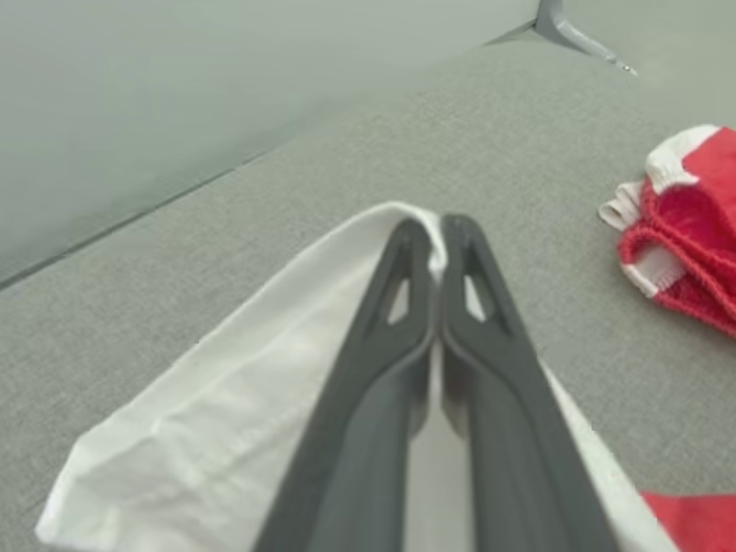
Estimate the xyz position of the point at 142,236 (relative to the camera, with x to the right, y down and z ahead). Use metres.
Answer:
(-0.121, -0.022, 0.365)

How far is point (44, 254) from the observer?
693 millimetres

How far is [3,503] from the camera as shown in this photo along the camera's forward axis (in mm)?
260

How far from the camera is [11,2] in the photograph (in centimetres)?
51.1

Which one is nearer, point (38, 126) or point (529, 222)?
point (529, 222)

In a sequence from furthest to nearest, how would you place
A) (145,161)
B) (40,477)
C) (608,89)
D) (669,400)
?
(145,161) > (608,89) > (669,400) > (40,477)

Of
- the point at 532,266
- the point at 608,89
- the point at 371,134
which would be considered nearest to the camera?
the point at 532,266

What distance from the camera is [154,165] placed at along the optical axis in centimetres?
71.8

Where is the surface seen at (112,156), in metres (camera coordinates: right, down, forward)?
(-0.256, -0.121, 0.673)

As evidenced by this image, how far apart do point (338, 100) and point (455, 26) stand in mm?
220

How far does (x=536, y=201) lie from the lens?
38.0 centimetres

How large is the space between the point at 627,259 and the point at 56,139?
1.719ft

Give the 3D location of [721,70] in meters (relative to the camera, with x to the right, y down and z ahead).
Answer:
(0.715, -0.414, 1.256)

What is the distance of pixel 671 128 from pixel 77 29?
1.598 feet

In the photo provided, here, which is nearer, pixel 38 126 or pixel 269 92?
pixel 38 126

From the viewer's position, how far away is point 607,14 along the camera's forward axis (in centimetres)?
139.1

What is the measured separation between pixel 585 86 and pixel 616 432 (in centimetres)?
28.2

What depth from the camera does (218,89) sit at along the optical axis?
27.92 inches

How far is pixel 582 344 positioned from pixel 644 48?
4.036ft

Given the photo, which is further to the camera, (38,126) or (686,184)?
(38,126)

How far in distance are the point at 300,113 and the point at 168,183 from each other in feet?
0.604

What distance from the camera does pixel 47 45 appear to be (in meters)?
0.555

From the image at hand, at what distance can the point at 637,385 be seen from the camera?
303mm
